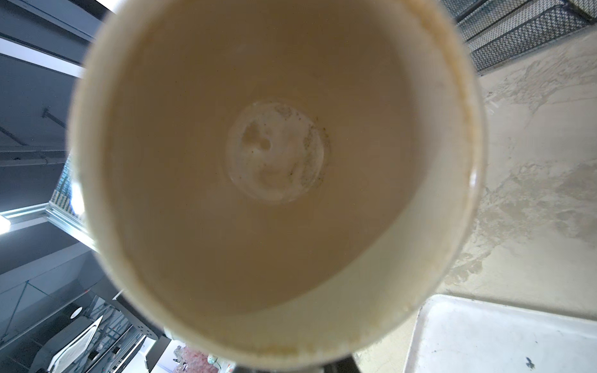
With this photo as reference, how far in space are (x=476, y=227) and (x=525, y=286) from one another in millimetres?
103

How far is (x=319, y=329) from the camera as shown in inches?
2.44

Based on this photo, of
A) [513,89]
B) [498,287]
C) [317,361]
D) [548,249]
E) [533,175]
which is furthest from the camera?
[513,89]

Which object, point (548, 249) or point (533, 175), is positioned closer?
point (548, 249)

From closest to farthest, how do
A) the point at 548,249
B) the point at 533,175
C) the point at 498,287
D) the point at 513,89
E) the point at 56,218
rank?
1. the point at 548,249
2. the point at 498,287
3. the point at 533,175
4. the point at 513,89
5. the point at 56,218

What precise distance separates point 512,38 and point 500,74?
0.230ft

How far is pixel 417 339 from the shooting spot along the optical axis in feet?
1.043

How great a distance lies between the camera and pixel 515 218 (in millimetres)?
293

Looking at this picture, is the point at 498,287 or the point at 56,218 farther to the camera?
the point at 56,218

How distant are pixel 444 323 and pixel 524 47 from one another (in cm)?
51.2

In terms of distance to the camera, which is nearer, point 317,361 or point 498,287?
point 317,361

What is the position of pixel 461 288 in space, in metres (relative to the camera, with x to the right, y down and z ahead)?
(0.226, 0.133, 0.308)

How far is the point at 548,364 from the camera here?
7.85 inches

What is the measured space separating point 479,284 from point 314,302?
0.329 metres

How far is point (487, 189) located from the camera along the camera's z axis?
0.353m

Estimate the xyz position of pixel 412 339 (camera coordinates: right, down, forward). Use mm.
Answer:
(164, 206, 319)

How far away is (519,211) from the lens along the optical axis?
11.51 inches

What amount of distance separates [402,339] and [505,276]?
17.2 centimetres

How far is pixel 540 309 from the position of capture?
224mm

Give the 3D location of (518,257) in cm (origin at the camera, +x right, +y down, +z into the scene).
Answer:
(26.3, 7.9, 26.6)

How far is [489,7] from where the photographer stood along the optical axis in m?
0.425

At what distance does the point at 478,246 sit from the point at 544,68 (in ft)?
1.062

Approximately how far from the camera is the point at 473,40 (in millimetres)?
485
